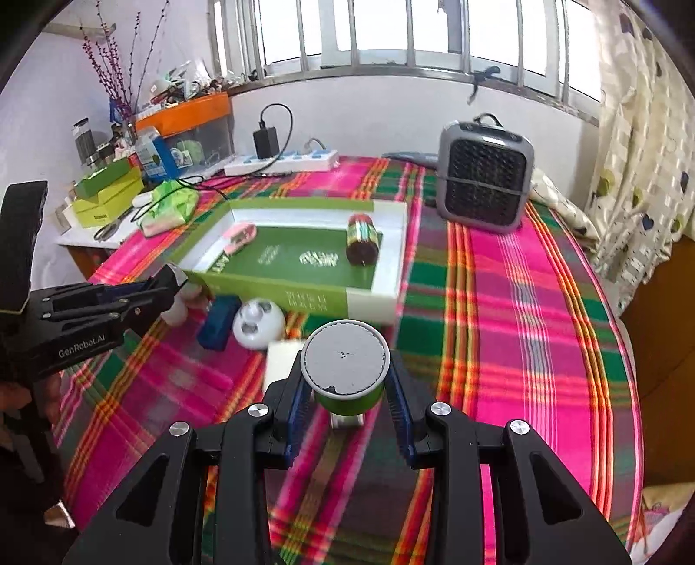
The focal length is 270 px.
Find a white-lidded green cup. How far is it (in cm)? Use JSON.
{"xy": [346, 357], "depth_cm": 10.0}
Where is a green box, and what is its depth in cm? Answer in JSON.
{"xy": [375, 304], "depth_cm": 20.1}
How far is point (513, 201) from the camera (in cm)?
25.7
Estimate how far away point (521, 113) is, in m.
0.442
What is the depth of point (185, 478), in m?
0.049
